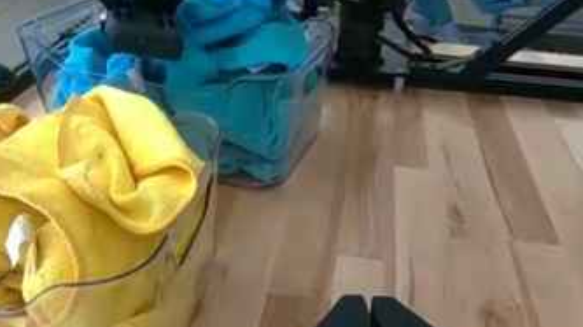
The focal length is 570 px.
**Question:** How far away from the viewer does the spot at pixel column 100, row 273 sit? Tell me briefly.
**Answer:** In camera coordinates, the spot at pixel column 100, row 273 has a depth of 0.240 m.

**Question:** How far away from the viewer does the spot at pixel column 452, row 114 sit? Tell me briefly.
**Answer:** In camera coordinates, the spot at pixel column 452, row 114 has a depth of 0.645 m.

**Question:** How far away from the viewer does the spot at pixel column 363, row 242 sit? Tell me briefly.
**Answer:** In camera coordinates, the spot at pixel column 363, row 242 has a depth of 0.438 m.

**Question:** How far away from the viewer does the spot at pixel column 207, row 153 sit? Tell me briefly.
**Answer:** In camera coordinates, the spot at pixel column 207, row 153 has a depth of 0.339 m.

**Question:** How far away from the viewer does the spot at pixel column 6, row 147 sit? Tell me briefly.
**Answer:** In camera coordinates, the spot at pixel column 6, row 147 has a depth of 0.281 m.

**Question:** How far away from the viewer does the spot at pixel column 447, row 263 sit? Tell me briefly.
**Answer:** In camera coordinates, the spot at pixel column 447, row 263 has a depth of 0.416 m.

